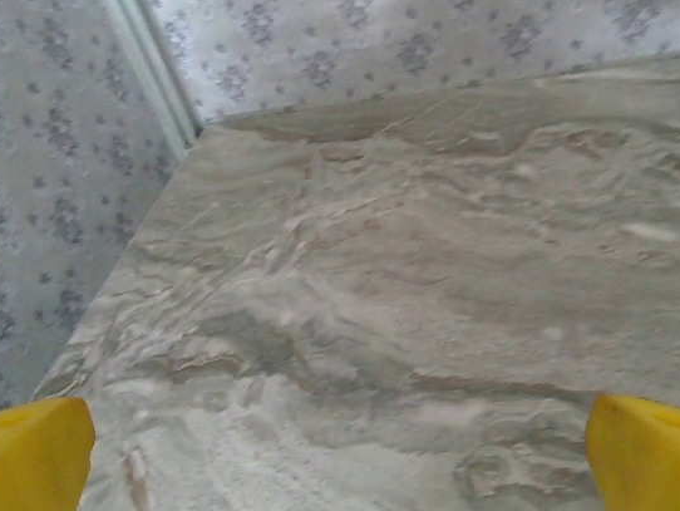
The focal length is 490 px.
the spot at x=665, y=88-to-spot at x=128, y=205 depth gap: 95 millimetres
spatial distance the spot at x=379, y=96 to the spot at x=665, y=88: 298 millimetres
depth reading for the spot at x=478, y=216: 390 millimetres
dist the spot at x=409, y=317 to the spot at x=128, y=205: 379 millimetres
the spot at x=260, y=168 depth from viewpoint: 516 millimetres
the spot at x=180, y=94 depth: 629 millimetres
